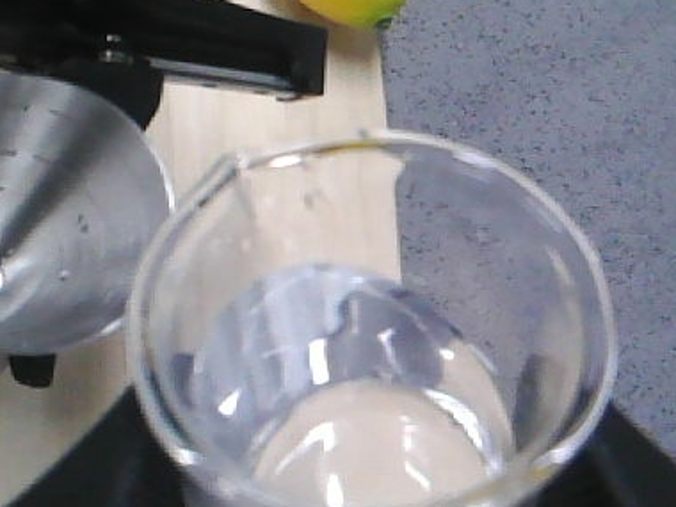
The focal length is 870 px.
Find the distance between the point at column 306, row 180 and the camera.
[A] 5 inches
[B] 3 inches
A
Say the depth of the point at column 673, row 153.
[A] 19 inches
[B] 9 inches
A
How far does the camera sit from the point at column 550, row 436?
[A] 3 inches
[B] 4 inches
B
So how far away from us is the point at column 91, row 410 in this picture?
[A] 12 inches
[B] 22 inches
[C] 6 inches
A
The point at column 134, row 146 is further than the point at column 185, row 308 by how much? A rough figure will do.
2 inches
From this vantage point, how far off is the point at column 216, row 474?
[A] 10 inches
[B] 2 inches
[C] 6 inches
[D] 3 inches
D
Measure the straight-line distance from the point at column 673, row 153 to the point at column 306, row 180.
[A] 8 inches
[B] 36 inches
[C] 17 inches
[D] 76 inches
C
